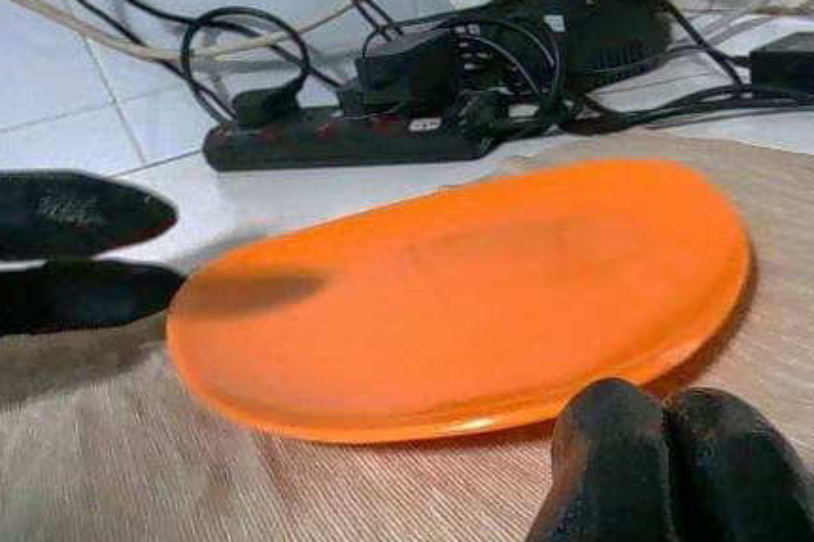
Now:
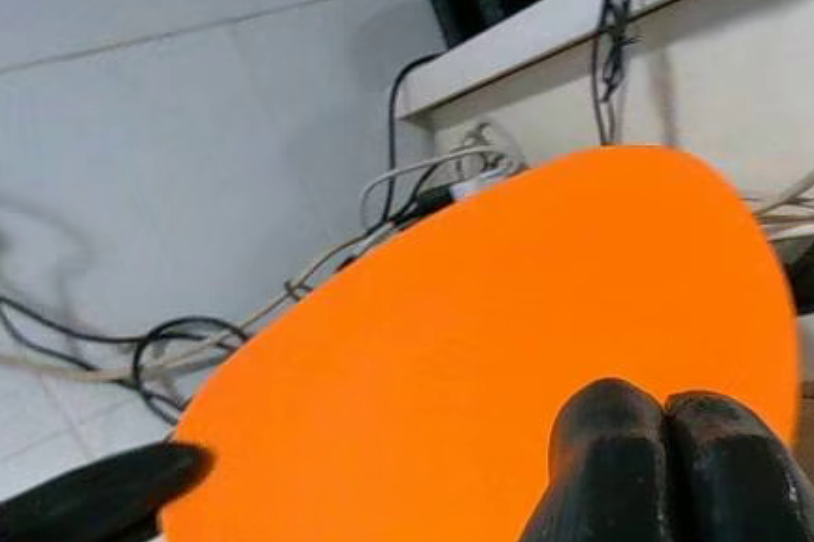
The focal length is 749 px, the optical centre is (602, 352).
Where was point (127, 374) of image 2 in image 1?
[175, 58]
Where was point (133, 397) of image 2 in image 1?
[179, 84]
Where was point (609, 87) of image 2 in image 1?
out of view
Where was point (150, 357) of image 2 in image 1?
[200, 44]
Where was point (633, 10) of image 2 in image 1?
out of view
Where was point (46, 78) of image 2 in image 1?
out of view
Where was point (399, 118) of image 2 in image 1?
out of view
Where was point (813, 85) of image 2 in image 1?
out of view
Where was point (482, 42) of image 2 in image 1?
out of view
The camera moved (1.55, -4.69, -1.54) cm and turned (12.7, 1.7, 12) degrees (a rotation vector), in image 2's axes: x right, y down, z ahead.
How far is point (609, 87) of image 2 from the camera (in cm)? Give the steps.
In image 1: out of view, so can't triangulate
Depth ≈ 57.0 cm
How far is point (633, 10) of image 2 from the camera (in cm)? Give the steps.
In image 1: out of view, so can't triangulate
Depth ≈ 50.6 cm
